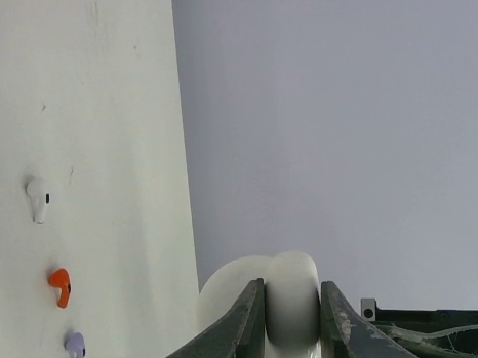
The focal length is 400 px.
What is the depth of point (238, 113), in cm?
75.1
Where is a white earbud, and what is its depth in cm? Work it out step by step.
Pixel: (38, 189)
Opposite edges: (35, 178), (45, 217)
Apparent span = √((45 − 35)² + (217 − 178)²) = 40 px
Real span ≈ 3.0 cm
Distance = focal length × real span ÷ apparent span = 400 × 3.0 ÷ 40 = 30.0 cm
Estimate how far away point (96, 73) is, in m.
0.395
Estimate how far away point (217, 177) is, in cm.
77.6
